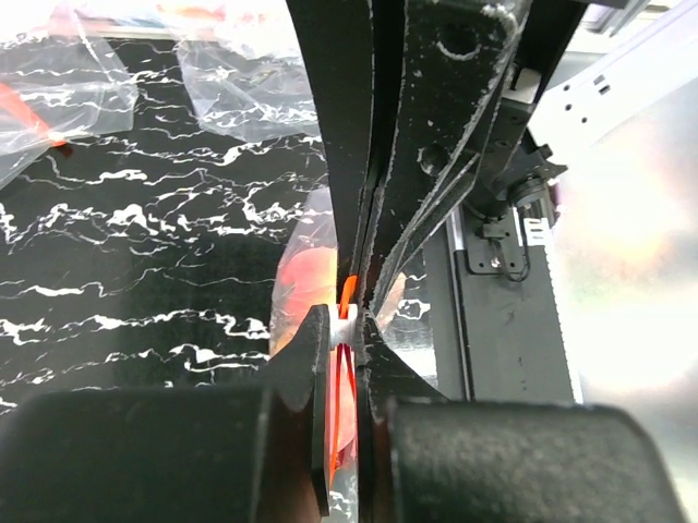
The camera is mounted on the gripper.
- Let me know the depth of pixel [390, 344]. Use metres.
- Looks like 0.11 metres.
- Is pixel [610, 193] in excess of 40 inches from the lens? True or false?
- false
